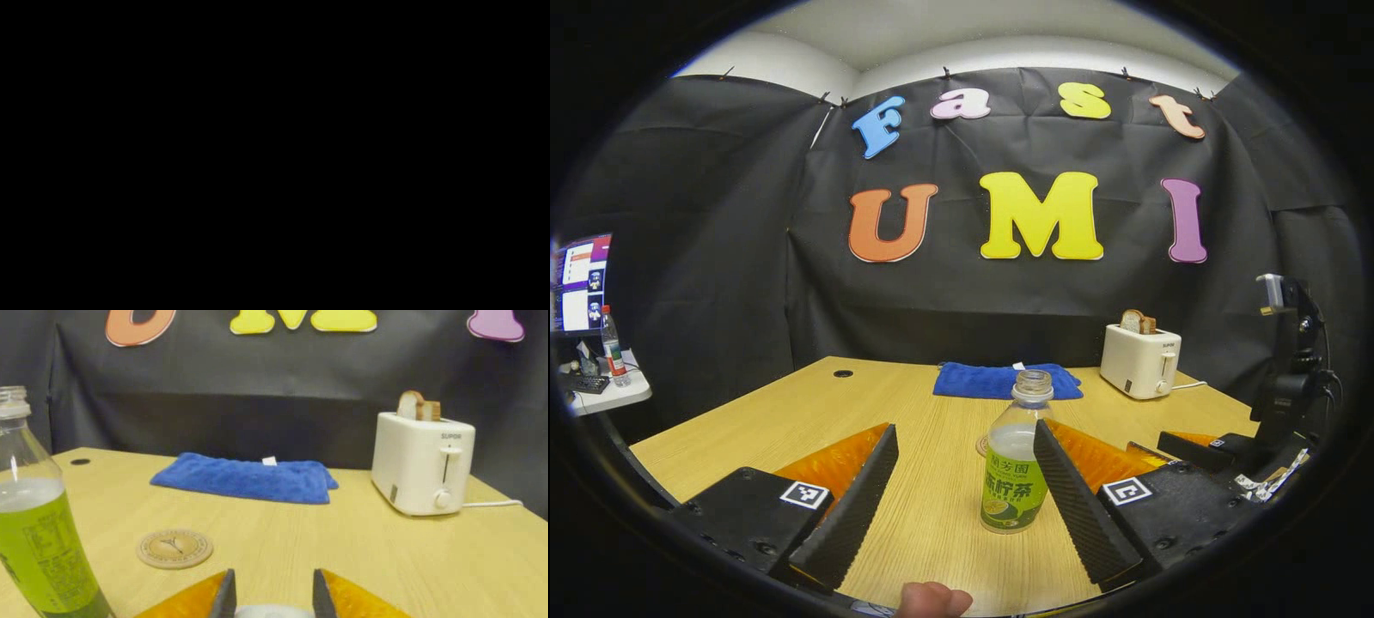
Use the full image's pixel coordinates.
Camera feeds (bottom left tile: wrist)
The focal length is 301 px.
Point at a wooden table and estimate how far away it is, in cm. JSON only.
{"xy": [499, 574], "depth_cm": 25.2}
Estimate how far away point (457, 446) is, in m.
0.397
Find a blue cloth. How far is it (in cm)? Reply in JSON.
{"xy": [243, 477], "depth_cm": 58.8}
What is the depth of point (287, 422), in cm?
72.8
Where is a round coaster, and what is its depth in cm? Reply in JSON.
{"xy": [175, 548], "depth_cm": 32.3}
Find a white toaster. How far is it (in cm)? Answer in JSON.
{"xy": [423, 463], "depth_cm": 41.5}
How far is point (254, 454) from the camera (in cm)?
77.7
